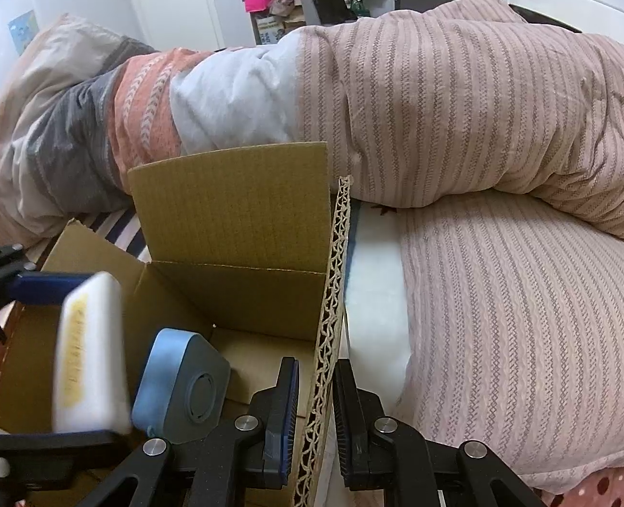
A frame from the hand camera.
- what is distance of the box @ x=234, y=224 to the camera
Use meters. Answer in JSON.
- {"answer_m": 0.158}
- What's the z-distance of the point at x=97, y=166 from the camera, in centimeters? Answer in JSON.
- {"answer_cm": 33.6}
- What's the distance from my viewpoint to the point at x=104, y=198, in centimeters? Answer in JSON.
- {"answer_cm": 38.0}
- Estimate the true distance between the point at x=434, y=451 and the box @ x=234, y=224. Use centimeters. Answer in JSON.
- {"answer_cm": 14.0}
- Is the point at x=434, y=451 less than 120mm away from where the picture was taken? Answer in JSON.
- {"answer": true}
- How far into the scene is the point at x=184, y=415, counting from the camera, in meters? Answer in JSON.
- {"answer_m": 0.161}
